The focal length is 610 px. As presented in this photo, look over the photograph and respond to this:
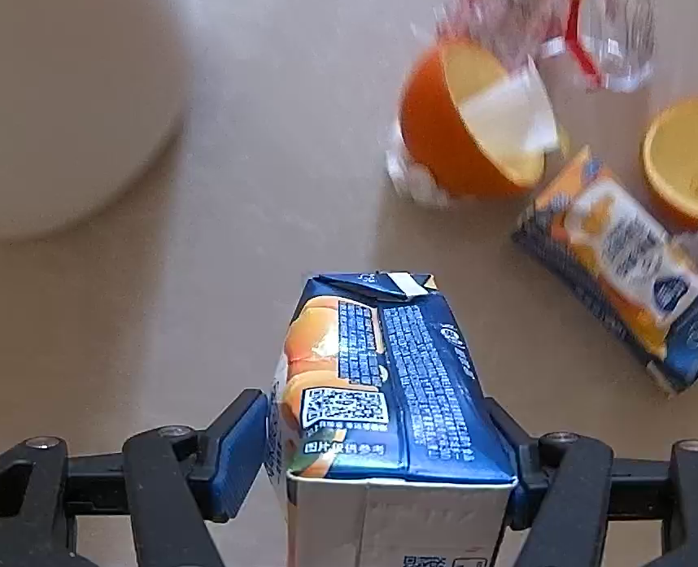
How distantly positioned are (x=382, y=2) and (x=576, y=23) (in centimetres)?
11.0

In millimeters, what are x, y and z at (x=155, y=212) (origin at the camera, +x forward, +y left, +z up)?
(306, 102, 37)

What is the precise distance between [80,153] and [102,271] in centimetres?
7.0

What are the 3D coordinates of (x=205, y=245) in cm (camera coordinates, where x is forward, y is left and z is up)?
(30.0, 7.3, 1.9)

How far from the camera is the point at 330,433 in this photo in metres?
0.102

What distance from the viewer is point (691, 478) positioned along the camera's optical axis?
0.075m

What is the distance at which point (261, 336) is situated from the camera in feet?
0.949

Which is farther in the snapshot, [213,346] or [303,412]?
[213,346]

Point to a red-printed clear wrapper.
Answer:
(570, 11)

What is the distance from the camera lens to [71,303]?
11.82 inches

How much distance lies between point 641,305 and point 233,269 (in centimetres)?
19.1

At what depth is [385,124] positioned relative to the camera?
30.6 centimetres

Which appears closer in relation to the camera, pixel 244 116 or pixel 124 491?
pixel 124 491

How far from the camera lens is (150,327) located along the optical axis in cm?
29.4

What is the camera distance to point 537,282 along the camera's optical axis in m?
0.281

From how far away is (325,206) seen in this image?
0.299 m

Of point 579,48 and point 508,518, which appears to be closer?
point 508,518

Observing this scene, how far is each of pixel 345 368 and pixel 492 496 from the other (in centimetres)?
4.0
